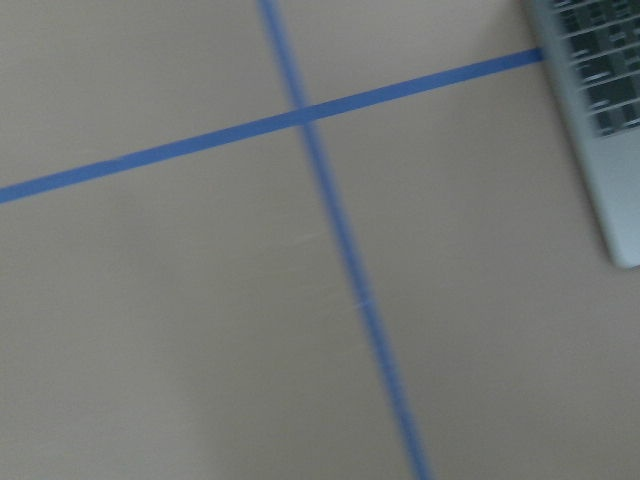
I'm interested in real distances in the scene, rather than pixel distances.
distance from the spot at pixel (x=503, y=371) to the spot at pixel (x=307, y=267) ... 15.7 cm
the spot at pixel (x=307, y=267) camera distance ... 31.9 cm
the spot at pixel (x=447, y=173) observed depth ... 32.0 cm
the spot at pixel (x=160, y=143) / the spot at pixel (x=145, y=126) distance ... 1.5 cm
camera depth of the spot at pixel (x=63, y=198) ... 31.0 cm
